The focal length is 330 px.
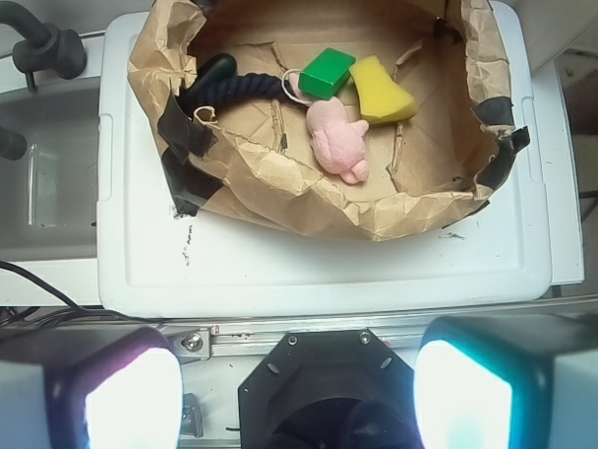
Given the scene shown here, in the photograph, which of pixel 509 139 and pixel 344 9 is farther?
pixel 344 9

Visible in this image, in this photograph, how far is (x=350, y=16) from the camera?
323 mm

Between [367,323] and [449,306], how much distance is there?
0.288 feet

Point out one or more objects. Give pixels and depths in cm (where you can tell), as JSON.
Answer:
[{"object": "pink plush toy", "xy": [337, 138], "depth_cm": 29.4}, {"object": "white lid", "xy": [333, 268]}, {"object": "dark blue rope", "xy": [235, 89]}, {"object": "brown paper nest", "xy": [285, 192]}, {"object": "green sponge", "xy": [326, 73], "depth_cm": 30.6}, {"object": "yellow wedge sponge", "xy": [383, 89], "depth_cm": 30.6}]

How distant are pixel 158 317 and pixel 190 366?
0.060m

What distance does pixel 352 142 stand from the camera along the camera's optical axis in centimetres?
29.5

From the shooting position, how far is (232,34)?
0.323 m

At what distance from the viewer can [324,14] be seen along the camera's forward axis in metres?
0.321

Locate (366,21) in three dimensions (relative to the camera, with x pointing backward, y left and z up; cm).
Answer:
(-32.6, -6.9, 20.7)

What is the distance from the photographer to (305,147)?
0.320 meters

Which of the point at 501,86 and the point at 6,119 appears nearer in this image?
the point at 501,86

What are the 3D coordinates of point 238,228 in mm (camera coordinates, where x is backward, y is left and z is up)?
(-328, 61, -4)

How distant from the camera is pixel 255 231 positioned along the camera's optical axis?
1.076 feet

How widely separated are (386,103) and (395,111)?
1.2 centimetres

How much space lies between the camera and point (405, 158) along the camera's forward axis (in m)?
0.321

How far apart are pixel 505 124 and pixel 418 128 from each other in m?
0.118

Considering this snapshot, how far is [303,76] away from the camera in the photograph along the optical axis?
30.5cm
